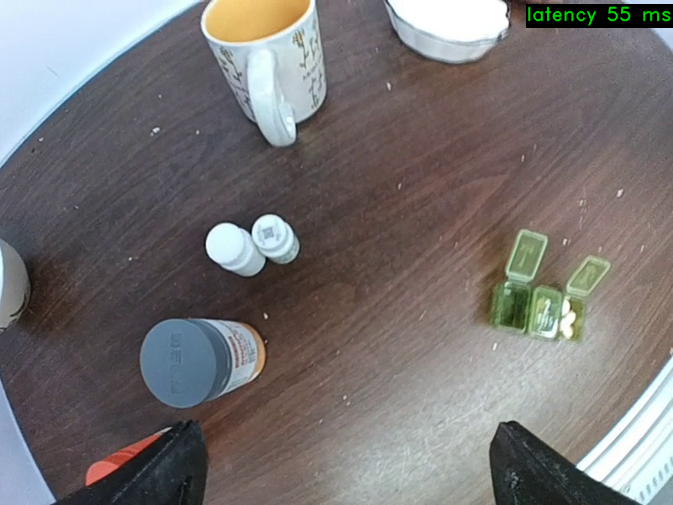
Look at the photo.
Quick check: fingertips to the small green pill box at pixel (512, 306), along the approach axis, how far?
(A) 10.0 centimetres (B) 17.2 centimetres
B
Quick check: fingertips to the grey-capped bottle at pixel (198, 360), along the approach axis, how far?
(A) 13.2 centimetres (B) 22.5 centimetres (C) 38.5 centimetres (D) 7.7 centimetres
D
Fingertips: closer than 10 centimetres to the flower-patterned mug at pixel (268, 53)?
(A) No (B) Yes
A
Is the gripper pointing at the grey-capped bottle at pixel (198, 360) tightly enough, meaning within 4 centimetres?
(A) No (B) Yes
A
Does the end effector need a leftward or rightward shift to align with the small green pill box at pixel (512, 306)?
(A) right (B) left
A
